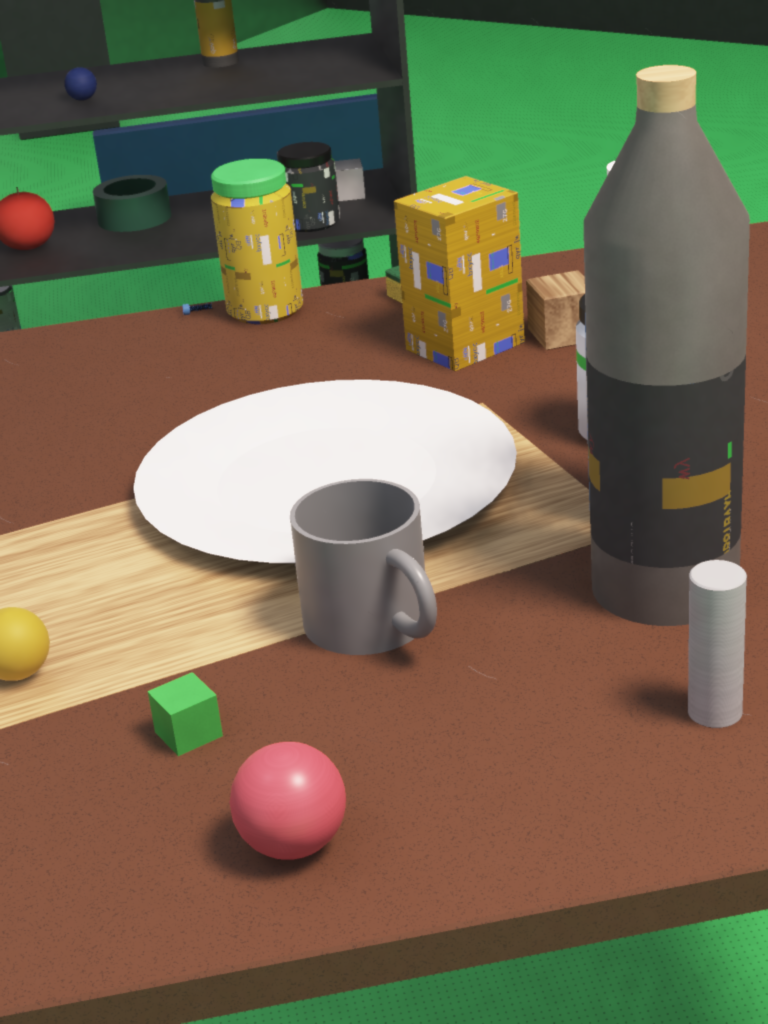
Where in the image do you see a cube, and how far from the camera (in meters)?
[185,713], 0.890 meters

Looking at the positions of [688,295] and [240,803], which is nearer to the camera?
[240,803]

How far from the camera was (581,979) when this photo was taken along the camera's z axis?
5.306 feet

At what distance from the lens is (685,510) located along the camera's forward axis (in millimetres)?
929

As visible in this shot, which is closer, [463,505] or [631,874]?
[631,874]

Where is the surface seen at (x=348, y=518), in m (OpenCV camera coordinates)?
(-0.021, 0.004, 1.005)

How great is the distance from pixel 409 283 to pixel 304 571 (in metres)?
0.408

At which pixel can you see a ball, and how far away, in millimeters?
(287, 800), 786 millimeters

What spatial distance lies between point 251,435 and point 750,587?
39.5cm

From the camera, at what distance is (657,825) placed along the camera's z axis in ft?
2.684

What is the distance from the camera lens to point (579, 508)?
3.589ft

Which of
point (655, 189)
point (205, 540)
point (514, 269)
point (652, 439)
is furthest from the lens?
point (514, 269)

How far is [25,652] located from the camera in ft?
3.119

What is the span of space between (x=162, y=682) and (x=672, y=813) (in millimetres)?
307

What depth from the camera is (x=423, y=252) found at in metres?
1.270

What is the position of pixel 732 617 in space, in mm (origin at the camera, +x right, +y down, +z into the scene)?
(178, 54, 847)

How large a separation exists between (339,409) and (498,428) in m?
0.130

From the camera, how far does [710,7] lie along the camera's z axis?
454.1 cm

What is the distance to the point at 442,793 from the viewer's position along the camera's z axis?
85.3 cm
